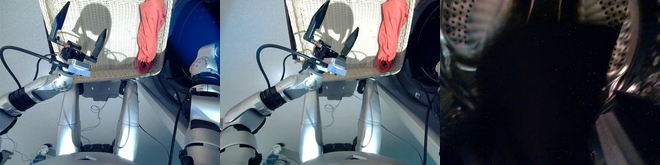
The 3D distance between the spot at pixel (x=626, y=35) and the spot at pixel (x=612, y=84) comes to 13 centimetres.
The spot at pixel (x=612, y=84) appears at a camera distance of 38 centimetres.
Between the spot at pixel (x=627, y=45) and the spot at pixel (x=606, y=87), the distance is 12 centimetres.
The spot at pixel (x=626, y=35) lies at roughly 34 centimetres from the camera.
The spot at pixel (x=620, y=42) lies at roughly 35 centimetres from the camera.
